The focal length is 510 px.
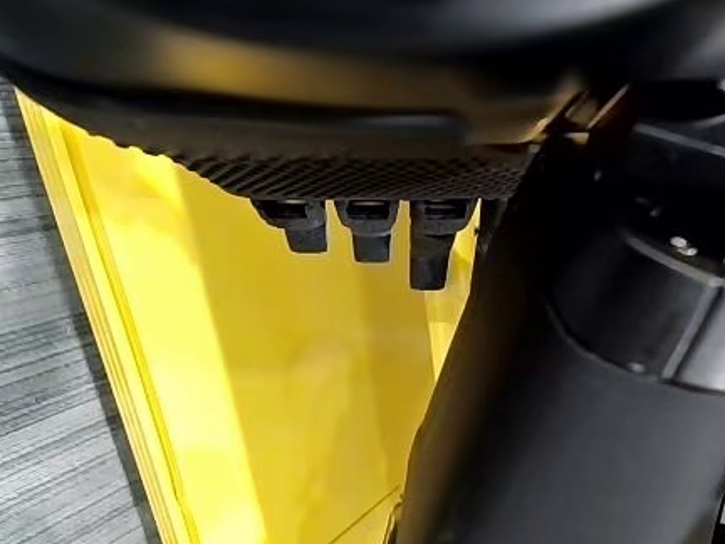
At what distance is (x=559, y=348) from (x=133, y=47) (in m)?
0.053

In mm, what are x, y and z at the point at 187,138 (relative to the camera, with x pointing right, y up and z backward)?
(-22, 17, -68)

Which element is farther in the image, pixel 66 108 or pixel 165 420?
pixel 165 420

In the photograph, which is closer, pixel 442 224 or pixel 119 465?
pixel 442 224

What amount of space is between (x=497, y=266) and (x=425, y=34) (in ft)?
0.086

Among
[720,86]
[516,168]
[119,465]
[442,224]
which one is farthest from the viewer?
[119,465]

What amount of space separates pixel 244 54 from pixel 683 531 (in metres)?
0.073

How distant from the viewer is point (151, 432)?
490mm

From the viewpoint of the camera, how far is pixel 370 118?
0.063 metres

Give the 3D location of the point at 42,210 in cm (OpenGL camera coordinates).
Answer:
(-34.2, 6.4, -58.6)

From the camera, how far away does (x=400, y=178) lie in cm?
8.2

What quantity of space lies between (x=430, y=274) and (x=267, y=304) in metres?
0.409

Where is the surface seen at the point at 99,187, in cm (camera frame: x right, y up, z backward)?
(-21.3, 6.8, -44.1)

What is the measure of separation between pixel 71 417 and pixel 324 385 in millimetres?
293

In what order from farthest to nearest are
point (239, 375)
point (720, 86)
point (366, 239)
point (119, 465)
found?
point (119, 465), point (239, 375), point (366, 239), point (720, 86)

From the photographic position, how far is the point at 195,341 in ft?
1.661

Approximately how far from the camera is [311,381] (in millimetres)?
607

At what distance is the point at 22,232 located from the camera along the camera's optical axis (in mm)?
576

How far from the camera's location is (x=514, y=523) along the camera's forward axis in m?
0.062

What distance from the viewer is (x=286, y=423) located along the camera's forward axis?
586mm

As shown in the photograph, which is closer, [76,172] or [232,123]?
[232,123]

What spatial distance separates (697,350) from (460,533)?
3.9cm

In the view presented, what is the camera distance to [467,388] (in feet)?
0.205
